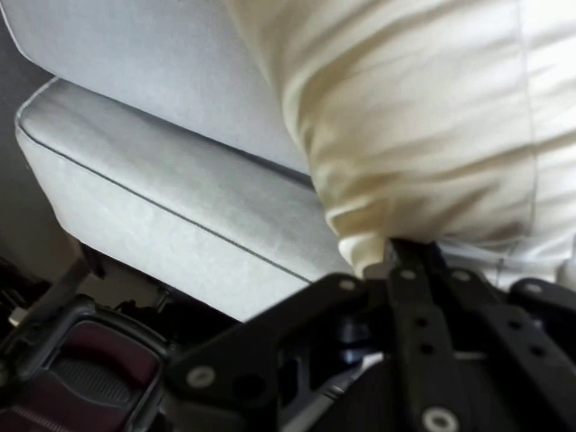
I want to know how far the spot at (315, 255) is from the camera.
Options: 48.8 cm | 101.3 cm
48.8 cm
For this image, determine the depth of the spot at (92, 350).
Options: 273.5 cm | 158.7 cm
158.7 cm
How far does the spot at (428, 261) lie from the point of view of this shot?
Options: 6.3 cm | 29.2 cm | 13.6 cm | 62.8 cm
13.6 cm
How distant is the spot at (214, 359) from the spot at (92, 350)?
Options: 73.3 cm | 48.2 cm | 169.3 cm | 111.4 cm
169.3 cm
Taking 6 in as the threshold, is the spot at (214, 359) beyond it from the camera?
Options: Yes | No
No
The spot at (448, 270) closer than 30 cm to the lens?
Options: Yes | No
Yes
